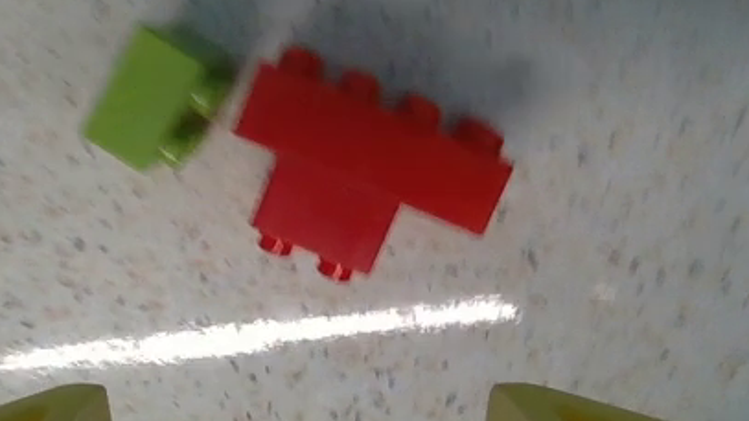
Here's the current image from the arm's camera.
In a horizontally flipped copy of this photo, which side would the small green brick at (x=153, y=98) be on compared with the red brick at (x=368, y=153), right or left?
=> right
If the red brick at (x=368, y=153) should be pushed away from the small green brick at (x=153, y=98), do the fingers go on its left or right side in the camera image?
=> left
